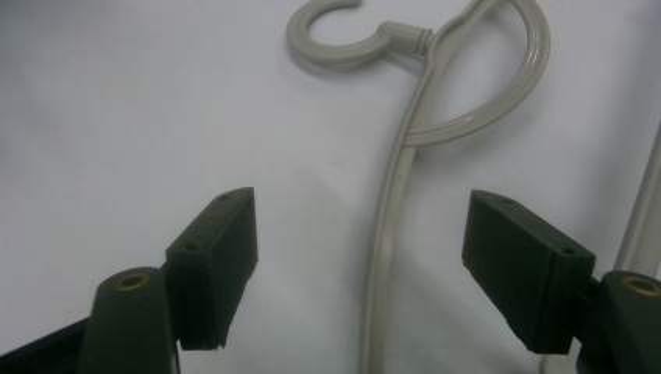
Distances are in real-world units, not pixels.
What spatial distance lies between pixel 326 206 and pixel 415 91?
0.069 metres

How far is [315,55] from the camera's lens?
0.182 metres

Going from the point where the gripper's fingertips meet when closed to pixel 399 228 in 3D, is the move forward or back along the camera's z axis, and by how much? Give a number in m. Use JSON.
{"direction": "forward", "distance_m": 0.031}

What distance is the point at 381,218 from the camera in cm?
14.5

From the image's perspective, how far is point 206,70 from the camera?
193 millimetres

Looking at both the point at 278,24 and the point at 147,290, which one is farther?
the point at 278,24

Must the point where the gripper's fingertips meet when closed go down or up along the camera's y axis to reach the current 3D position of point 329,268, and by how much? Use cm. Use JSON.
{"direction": "down", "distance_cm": 2.7}

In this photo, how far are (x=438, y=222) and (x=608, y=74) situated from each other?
0.120m

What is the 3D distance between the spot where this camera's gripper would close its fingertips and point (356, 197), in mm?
40

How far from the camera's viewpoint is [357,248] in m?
0.142

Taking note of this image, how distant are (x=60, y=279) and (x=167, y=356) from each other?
0.138m

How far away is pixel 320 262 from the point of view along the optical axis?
14.1 cm

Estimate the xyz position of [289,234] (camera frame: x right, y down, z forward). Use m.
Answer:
(-0.018, 0.021, 0.147)

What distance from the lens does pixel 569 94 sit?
6.50 inches

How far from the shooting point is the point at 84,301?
142 mm

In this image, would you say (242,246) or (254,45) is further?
(254,45)

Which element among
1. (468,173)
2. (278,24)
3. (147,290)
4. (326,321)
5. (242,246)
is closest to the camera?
(147,290)

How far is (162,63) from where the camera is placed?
198mm

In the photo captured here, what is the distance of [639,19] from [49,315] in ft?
1.053

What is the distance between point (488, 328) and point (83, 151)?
20.6cm

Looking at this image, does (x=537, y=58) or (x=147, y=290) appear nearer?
(x=147, y=290)

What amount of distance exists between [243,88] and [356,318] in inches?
5.17

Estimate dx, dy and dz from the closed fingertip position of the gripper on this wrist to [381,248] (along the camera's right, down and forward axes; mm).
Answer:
(12, 19, 28)

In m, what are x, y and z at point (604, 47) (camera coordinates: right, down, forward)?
(0.143, -0.073, 0.176)

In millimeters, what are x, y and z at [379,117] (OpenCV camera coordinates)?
(25, -34, 169)

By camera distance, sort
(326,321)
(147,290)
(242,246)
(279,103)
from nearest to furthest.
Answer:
(147,290) < (242,246) < (326,321) < (279,103)

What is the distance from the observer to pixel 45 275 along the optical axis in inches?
5.85
